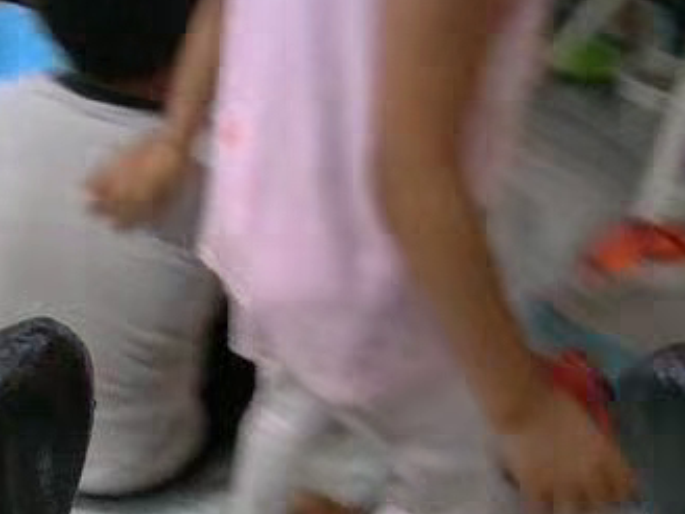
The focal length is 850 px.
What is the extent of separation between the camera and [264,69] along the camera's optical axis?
19.33 inches

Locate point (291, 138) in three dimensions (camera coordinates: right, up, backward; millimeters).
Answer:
(-30, 67, -492)

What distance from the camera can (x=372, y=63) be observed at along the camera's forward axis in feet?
1.477

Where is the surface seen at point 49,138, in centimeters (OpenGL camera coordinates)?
(-25.4, 10.2, -72.5)

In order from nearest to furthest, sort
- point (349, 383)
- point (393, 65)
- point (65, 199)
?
point (393, 65) → point (349, 383) → point (65, 199)

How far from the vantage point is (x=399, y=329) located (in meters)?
0.531

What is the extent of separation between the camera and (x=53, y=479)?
0.088 m

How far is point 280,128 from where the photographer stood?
49.3cm

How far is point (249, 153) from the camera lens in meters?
0.522

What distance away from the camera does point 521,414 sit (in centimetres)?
49.4

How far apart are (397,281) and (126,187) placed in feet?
0.960

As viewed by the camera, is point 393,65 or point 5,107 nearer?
point 393,65

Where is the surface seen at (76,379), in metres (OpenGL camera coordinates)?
(-0.031, -0.014, -0.095)

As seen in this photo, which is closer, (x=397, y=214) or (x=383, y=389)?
(x=397, y=214)

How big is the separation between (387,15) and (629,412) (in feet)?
1.148

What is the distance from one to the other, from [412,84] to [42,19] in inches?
15.26

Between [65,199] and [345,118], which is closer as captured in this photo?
[345,118]

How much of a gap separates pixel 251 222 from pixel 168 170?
176 mm

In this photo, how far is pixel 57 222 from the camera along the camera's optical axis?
2.388 feet

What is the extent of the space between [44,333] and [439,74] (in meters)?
0.357

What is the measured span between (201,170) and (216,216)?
5.61 inches

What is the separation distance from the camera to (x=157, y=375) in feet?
2.609

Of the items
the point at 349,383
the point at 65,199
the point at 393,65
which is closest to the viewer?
the point at 393,65
